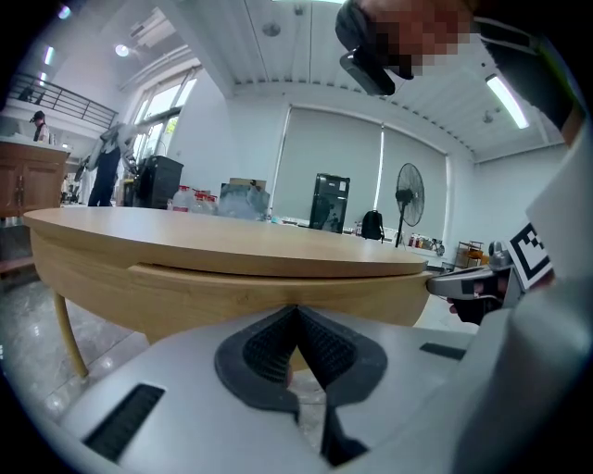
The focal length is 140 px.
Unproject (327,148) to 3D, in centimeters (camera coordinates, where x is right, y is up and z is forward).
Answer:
(52.9, 153.6, 217.1)

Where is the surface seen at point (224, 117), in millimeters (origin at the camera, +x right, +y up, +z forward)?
(-1331, 2221, 1956)

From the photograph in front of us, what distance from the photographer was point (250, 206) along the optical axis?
1.584 m

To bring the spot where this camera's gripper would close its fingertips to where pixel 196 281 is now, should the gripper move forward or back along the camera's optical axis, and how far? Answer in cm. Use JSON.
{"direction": "back", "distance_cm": 2.4}

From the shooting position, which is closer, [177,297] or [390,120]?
[177,297]

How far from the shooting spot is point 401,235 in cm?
222.2

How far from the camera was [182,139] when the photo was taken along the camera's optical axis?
201.2 centimetres

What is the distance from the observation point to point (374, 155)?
2.169 m

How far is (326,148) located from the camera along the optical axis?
2171 millimetres

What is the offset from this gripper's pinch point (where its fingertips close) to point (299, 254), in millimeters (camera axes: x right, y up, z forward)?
(-5, 38, 18)

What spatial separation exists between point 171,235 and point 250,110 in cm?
298.8

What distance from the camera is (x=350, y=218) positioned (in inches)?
90.67

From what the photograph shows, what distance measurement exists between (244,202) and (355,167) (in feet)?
6.344

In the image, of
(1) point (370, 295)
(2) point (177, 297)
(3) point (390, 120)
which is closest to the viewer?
(2) point (177, 297)

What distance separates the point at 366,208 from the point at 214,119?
3.267 meters

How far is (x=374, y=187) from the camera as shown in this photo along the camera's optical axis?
223.9 cm

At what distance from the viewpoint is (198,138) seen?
6.604 ft

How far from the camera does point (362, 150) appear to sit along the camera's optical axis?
85.11 inches

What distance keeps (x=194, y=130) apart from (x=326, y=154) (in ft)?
8.594

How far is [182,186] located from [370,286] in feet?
7.253

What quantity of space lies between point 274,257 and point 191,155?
3.179 m

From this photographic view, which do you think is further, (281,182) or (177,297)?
(281,182)

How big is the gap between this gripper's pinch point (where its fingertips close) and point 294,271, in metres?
0.027

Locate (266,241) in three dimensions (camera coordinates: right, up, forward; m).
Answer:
(-0.037, -0.005, 0.168)

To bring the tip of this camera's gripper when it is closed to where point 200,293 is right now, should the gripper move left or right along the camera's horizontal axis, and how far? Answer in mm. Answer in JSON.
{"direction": "left", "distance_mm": 78}

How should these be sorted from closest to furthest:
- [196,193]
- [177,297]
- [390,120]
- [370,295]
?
1. [177,297]
2. [370,295]
3. [196,193]
4. [390,120]

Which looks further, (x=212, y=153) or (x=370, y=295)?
(x=212, y=153)
